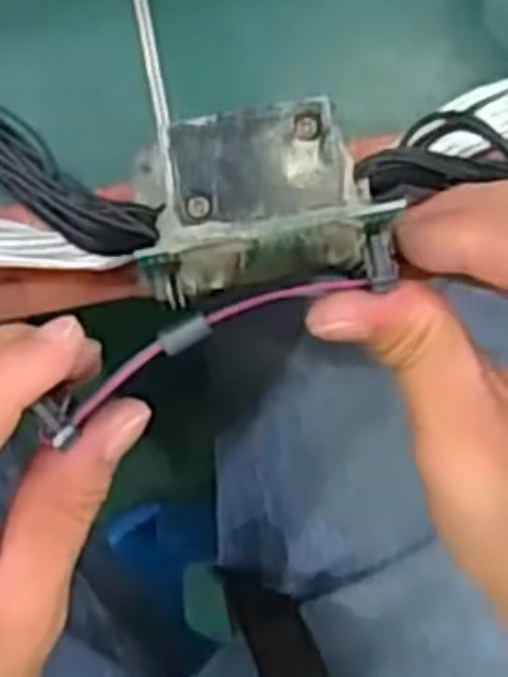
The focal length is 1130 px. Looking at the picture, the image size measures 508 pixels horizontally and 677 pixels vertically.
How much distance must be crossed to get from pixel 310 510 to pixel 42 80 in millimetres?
243

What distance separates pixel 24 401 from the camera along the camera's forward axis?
0.26 meters

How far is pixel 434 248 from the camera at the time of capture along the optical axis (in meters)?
0.27

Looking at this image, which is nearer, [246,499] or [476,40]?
[476,40]

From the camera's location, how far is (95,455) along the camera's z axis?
0.946 feet

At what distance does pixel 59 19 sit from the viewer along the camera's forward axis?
339mm

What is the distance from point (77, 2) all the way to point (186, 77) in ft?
0.14

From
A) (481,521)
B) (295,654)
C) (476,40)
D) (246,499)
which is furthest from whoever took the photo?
(246,499)

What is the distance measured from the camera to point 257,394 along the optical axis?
0.56 m

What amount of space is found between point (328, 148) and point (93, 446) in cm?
9.6

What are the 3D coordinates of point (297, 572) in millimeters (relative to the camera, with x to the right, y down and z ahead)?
(19, 100, 506)

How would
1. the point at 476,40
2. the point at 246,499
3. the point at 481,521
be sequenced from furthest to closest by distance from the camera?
the point at 246,499, the point at 476,40, the point at 481,521

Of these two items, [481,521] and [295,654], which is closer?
[481,521]

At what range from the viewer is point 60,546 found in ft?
0.96

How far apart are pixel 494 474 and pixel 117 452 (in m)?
0.09

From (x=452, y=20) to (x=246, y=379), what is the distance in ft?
0.87

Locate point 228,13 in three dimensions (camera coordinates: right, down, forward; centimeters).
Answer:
(-0.8, -9.9, 33.9)

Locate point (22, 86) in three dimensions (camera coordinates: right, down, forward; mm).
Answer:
(-71, -77, 340)

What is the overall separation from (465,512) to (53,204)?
5.02 inches

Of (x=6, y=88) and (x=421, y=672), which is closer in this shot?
(x=6, y=88)

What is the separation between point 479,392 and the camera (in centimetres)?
28.1

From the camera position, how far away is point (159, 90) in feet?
1.10

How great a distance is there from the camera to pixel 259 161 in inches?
10.07
